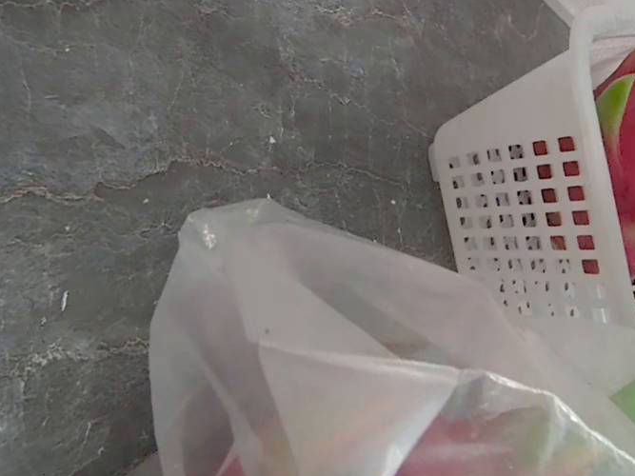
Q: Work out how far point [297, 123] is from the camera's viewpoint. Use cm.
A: ~28.7 centimetres
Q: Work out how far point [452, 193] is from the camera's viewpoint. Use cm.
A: ~34.8 centimetres
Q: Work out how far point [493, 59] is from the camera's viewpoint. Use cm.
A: ~43.1 centimetres
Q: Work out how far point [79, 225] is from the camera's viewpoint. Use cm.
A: ~21.0 centimetres
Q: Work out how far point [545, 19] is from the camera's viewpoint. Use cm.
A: ~50.6 centimetres
